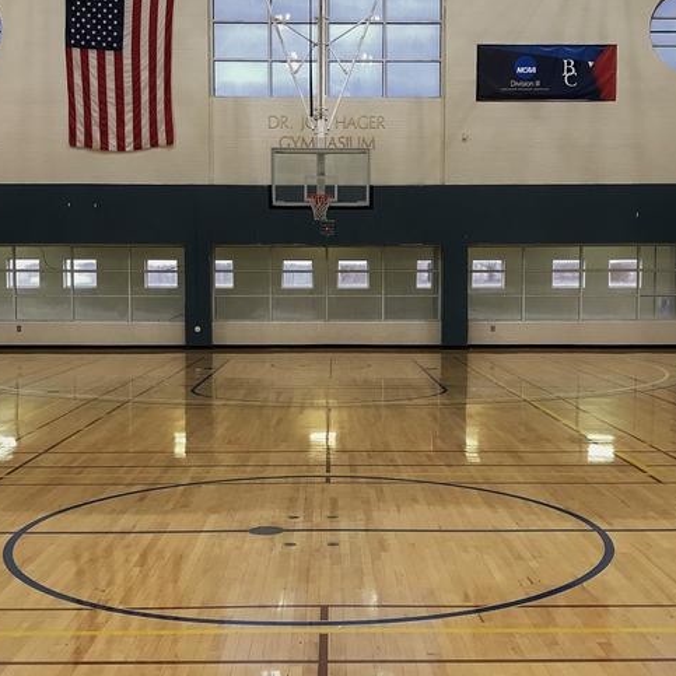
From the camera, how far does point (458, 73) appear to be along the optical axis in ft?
91.6

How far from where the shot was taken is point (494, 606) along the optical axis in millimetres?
6284

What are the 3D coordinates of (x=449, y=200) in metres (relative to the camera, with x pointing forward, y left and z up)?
(28.23, -3.11, 3.81)

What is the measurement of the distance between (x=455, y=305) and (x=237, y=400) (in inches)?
493

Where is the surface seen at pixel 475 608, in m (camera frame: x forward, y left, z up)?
(6.26, -0.85, -1.67)

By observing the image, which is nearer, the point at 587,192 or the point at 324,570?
the point at 324,570

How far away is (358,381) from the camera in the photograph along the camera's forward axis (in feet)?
67.0

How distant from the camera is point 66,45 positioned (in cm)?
2763

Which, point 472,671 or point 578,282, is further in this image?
point 578,282

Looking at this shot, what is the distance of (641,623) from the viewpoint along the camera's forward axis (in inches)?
234

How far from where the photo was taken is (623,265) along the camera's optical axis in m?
29.3

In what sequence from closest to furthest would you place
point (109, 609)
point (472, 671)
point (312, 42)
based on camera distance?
point (472, 671), point (109, 609), point (312, 42)

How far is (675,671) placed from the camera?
17.0 ft

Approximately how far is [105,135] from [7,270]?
490 cm

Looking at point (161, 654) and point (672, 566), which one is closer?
point (161, 654)

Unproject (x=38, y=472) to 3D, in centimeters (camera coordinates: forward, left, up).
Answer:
(1076, 319, -143)

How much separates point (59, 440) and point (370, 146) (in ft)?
56.5

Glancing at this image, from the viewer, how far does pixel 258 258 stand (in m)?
29.3

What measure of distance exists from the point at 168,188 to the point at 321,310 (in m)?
5.51

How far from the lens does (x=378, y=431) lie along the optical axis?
45.1 ft

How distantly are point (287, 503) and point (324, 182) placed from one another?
18.3 metres

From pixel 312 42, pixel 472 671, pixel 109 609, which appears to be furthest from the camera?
pixel 312 42

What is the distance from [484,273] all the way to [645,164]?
5.34 m
